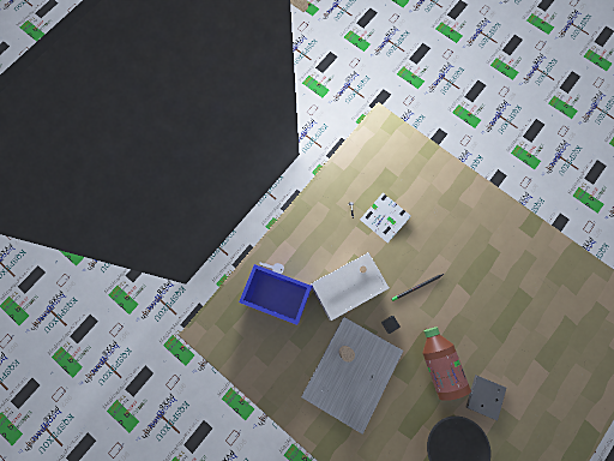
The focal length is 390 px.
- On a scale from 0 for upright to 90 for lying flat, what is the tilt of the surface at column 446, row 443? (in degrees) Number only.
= 90
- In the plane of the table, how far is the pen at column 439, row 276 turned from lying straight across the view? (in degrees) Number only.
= 26
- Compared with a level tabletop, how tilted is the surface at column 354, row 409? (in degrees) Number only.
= 0
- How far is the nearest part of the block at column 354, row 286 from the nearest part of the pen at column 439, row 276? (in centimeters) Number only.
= 2.4
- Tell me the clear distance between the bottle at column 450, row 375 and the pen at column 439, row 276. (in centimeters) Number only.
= 8.3
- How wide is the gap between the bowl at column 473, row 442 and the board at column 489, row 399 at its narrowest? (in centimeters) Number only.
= 2.6
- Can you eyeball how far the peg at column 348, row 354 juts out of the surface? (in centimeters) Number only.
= 6.4
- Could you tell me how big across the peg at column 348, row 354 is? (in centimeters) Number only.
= 2.7
